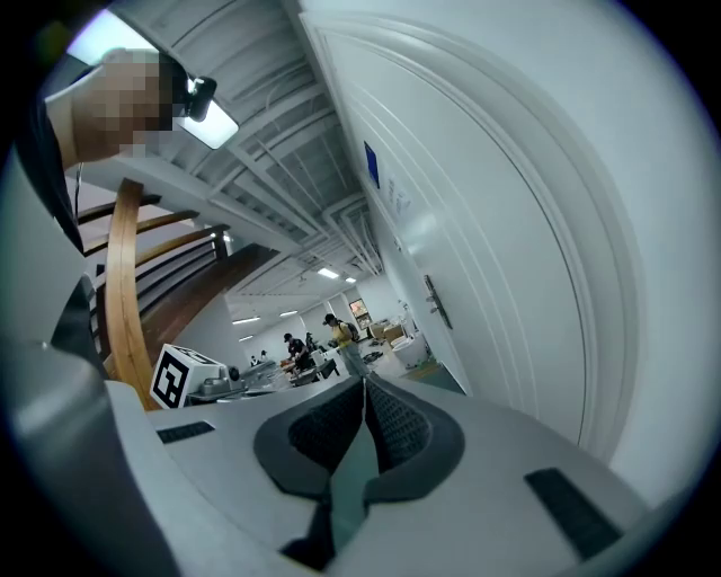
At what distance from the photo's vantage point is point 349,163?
1.56 m

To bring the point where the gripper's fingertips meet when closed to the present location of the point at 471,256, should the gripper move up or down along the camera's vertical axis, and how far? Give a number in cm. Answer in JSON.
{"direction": "up", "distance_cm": 14.5}

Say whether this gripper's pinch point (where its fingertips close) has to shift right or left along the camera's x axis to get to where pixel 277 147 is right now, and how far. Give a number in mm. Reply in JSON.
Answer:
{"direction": "left", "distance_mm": 579}

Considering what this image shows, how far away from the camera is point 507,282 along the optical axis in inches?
12.13

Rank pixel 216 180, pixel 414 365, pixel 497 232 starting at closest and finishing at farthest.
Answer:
pixel 497 232
pixel 216 180
pixel 414 365

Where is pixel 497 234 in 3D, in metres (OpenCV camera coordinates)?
(0.283, -0.110, 0.281)

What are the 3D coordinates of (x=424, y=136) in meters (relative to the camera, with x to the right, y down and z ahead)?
(0.163, -0.379, 0.322)

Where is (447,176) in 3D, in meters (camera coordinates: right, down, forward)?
(0.215, -0.273, 0.339)

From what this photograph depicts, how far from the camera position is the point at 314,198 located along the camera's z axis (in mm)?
1851

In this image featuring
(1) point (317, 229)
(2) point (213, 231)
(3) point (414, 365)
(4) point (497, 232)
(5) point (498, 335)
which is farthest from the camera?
(3) point (414, 365)

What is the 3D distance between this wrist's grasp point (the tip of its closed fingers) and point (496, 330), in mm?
553

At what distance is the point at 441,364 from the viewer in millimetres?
2650

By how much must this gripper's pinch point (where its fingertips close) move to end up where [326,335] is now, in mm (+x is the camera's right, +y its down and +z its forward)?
(-1006, 1385, 4972)

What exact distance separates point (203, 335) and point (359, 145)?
3578 millimetres

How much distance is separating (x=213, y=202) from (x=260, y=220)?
2.230ft

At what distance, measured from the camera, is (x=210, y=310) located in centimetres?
263.7

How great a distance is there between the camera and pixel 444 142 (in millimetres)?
273

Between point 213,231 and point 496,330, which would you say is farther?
point 213,231

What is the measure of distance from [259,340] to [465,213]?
5.77 metres

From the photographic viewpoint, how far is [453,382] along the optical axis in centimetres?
183.7

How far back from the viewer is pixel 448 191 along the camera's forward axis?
0.37 meters

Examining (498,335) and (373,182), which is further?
(373,182)

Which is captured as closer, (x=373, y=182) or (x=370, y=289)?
(x=373, y=182)

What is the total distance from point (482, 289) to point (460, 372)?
1250 mm

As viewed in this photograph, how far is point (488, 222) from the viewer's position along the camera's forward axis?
290mm

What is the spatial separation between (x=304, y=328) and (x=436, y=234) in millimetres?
5200

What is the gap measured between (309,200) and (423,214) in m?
1.65
